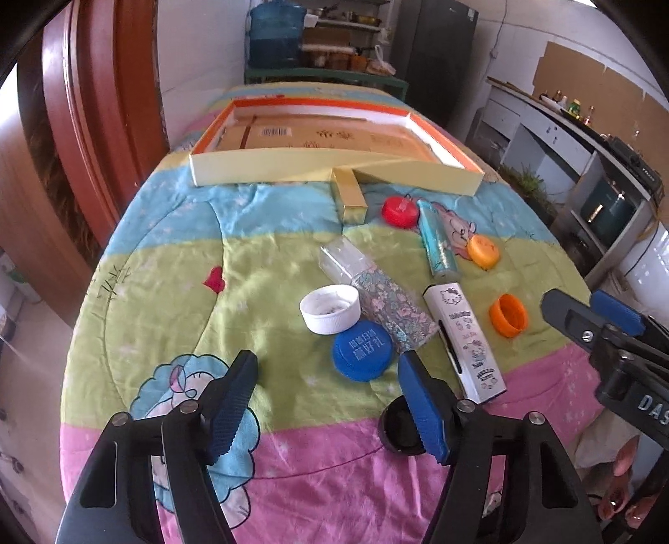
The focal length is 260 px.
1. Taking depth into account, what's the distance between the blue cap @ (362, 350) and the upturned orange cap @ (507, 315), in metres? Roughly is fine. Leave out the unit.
0.12
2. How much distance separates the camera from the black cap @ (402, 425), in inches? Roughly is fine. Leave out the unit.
4
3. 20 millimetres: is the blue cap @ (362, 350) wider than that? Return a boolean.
True
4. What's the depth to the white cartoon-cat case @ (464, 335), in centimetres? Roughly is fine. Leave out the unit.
13
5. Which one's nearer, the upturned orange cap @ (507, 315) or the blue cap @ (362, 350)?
blue cap
